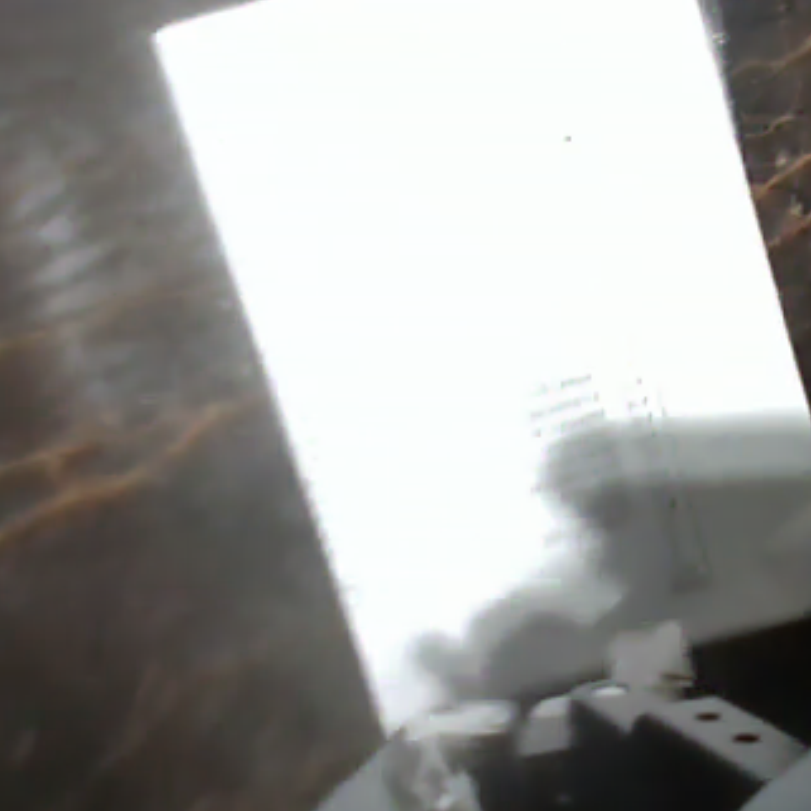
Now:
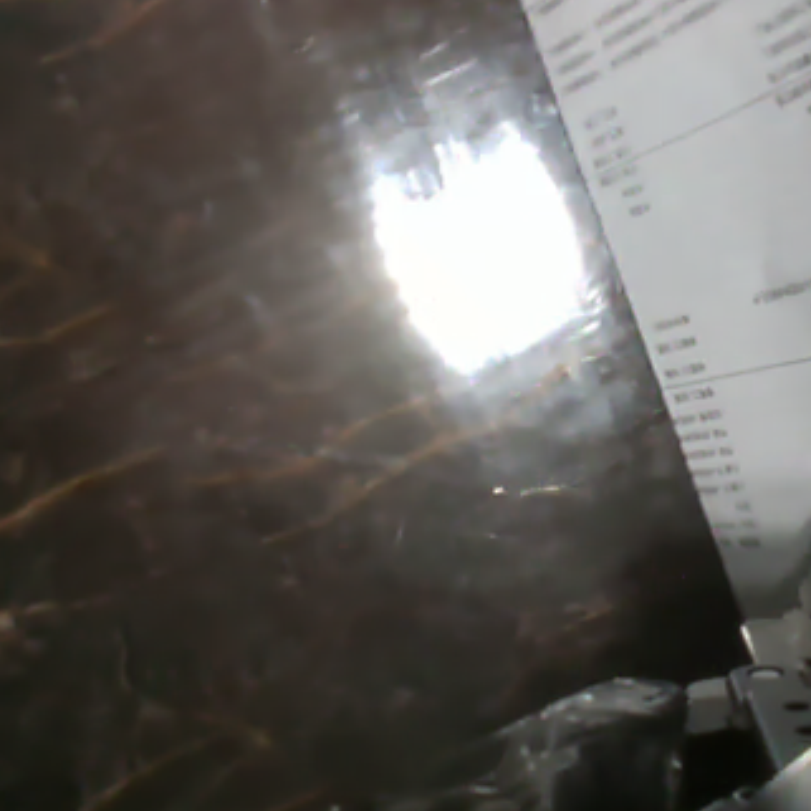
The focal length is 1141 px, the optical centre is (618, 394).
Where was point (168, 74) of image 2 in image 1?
out of view
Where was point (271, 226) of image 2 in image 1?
out of view
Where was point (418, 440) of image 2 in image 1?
[49, 488]
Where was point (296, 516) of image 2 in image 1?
out of view
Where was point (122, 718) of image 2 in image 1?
out of view
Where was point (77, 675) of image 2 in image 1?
out of view
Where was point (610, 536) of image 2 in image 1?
[241, 586]
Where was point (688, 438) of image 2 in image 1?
[321, 496]
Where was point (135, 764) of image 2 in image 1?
out of view
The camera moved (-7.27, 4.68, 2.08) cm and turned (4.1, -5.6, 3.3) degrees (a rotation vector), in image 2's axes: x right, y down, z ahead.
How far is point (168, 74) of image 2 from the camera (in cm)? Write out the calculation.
In image 1: out of view, so can't triangulate
Depth by eye: about 32.2 cm
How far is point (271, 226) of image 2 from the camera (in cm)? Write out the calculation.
In image 1: out of view, so can't triangulate
Depth by eye: about 32.3 cm
